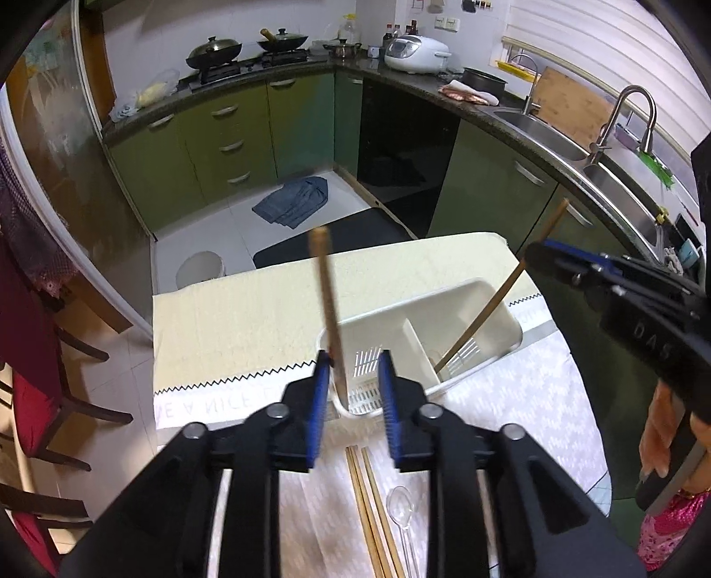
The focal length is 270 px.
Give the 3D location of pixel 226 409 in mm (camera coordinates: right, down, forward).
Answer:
(-149, 137, 278)

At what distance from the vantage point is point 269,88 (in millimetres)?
1056

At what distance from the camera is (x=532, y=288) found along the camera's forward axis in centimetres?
39.2

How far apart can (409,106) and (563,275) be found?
1080 mm

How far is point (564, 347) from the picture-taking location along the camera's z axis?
13.03 inches

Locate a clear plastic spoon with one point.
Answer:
(402, 507)

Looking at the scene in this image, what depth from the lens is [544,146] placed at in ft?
1.997

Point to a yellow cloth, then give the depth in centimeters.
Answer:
(245, 320), 34.5 centimeters

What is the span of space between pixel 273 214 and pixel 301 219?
0.182 metres

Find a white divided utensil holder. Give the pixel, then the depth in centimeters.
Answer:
(447, 294), 19.6 centimeters

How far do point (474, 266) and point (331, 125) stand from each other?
1.455 metres

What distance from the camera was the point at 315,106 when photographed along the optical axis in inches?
50.55

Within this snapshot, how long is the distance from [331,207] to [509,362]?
1407 mm

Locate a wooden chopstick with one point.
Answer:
(327, 307)

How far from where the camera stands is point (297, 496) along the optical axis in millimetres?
229

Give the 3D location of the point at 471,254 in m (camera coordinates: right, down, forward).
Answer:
(0.198, -0.063, 0.425)

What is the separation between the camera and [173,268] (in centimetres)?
126.1

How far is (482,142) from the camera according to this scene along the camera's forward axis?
0.723 meters

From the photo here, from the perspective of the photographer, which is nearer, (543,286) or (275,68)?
(543,286)

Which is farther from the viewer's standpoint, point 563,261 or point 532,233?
point 532,233

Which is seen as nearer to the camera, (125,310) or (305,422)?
(305,422)
